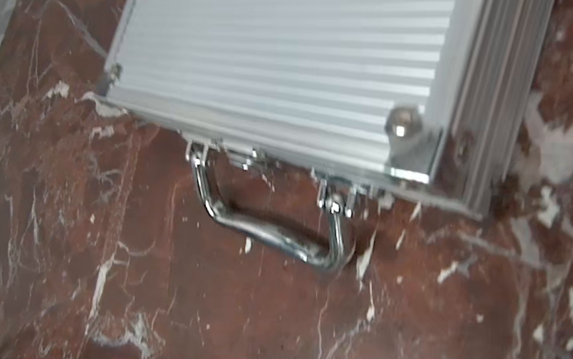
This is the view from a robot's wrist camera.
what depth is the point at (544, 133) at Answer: It's about 16.0 cm away.
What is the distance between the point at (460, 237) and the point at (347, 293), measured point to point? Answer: Close to 5.6 cm.
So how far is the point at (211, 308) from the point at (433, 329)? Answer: ~12.7 cm
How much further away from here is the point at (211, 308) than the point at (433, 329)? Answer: About 8.1 cm further away.
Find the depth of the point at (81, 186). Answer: 37.9 cm from the camera.
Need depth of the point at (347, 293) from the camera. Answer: Estimated at 20.1 cm.
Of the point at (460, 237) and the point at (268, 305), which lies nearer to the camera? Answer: The closer one is the point at (460, 237).
